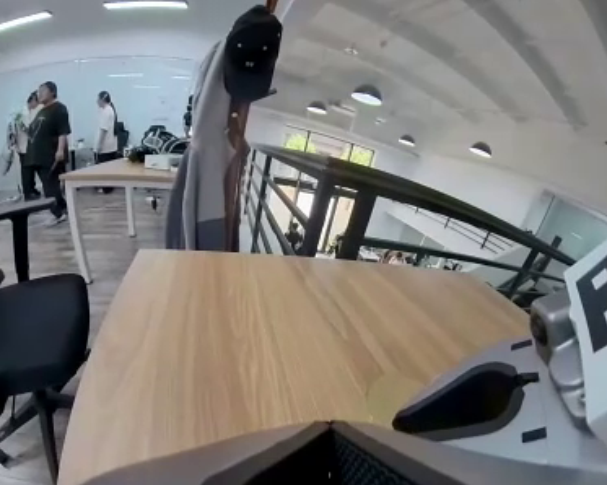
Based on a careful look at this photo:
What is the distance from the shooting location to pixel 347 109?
6.31 metres

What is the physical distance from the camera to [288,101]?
6.14 metres

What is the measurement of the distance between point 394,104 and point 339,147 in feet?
6.05

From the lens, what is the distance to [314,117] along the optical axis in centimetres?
645.5

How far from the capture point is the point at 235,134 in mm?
797

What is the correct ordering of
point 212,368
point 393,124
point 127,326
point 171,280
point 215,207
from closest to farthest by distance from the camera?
point 212,368 → point 127,326 → point 171,280 → point 215,207 → point 393,124

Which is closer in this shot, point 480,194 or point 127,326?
point 127,326

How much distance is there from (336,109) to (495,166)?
14.026 feet

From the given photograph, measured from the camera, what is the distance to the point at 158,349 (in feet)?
0.92

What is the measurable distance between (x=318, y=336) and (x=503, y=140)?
7.18 metres

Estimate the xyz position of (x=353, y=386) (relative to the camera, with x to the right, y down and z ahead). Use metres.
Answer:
(0.065, 0.187, 0.278)

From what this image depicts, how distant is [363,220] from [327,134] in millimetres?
6482

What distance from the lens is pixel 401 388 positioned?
284 mm

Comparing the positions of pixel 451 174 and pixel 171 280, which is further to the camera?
pixel 451 174

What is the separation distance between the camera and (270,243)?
1.61m

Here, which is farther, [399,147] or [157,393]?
[399,147]

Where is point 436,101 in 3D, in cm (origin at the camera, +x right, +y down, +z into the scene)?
(322.3, -373.4, 556.9)

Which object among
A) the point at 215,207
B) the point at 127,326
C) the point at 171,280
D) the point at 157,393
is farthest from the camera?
the point at 215,207

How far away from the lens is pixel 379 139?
668.4 cm

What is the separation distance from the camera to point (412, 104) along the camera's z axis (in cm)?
594.9

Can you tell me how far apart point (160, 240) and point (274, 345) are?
7.938 feet

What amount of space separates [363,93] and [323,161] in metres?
3.81

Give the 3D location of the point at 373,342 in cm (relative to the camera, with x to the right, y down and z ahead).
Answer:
(11.6, 16.4, 37.1)
